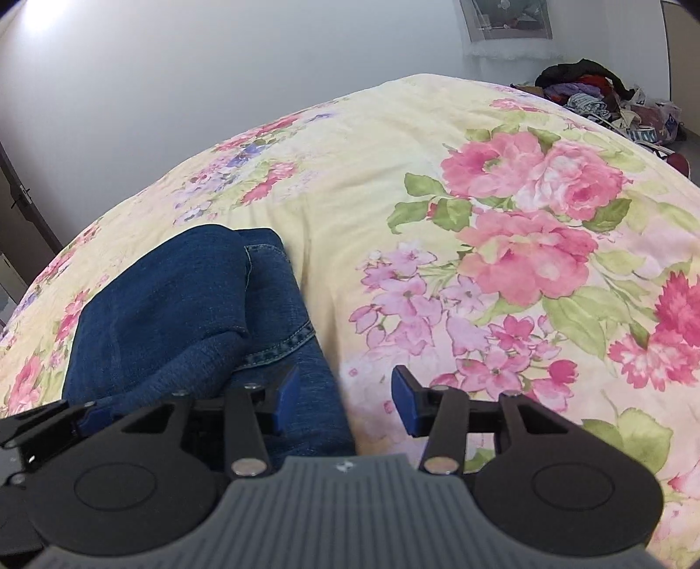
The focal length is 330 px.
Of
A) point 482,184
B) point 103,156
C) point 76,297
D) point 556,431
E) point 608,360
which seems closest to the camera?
point 556,431

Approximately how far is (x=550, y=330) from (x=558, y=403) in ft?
0.175

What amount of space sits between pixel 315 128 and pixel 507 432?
2.281 feet

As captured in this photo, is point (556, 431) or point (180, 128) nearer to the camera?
point (556, 431)

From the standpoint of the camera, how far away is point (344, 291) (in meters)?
0.259

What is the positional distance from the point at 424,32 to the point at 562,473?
2318 mm

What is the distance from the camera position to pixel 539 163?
309 mm

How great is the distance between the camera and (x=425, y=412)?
3.49 inches

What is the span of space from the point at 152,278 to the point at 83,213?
2.447 metres

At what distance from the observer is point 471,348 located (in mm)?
192

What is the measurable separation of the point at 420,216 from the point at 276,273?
0.479 feet

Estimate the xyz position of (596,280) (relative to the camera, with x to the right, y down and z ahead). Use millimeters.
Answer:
(186, -11, 194)

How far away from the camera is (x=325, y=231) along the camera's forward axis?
32.4 cm

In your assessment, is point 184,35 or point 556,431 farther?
point 184,35

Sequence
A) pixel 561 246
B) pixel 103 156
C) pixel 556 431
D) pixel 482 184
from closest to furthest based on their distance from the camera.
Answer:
1. pixel 556 431
2. pixel 561 246
3. pixel 482 184
4. pixel 103 156

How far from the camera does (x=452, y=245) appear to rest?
26.5 centimetres

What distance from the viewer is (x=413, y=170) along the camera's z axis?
1.209ft

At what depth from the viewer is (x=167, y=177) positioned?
85.9 centimetres

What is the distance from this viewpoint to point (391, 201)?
13.07 inches

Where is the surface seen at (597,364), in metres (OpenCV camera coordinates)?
(0.154, 0.043, 0.156)

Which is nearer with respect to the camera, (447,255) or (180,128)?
(447,255)

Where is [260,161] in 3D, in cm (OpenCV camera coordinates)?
(-16.8, -25.9, 58.9)

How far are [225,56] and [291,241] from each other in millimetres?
1841
